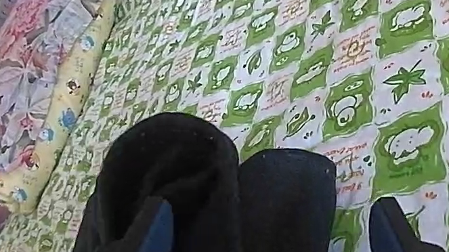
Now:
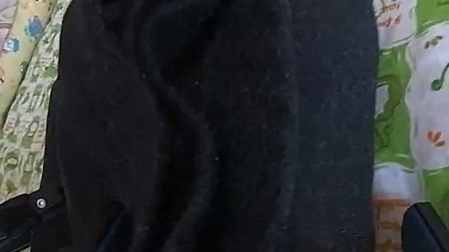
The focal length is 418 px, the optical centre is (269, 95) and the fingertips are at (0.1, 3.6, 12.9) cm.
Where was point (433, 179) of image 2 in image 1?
out of view
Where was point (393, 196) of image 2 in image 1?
out of view
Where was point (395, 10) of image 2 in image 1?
[359, 177]
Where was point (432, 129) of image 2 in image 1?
out of view
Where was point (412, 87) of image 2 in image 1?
[360, 243]
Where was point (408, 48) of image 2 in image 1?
[362, 212]
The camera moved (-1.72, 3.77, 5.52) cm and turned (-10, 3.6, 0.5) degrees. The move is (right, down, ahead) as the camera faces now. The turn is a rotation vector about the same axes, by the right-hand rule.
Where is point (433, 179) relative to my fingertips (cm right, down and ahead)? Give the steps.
Same point in image 1: out of view, so can't triangulate
Depth by eye ≈ 11.2 cm
Right of the camera ≈ 4.7 cm
Down from the camera ≈ 2.4 cm
From the fingertips = (right, down, depth) − fingertips = (4.7, 2.4, 11.2) − (0.1, 3.6, 12.9) = (4.6, -1.2, -1.7) cm
Is that point where the fingertips would close? maybe
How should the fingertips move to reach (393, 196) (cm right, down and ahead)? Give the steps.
Same point in image 1: out of view, so can't triangulate
Depth by eye ≈ 12.0 cm
Right of the camera ≈ 3.7 cm
Down from the camera ≈ 3.0 cm
From the fingertips = (right, down, depth) − fingertips = (3.7, 3.0, 12.0) − (0.1, 3.6, 12.9) = (3.6, -0.6, -0.9) cm
Is that point where the fingertips would close? maybe
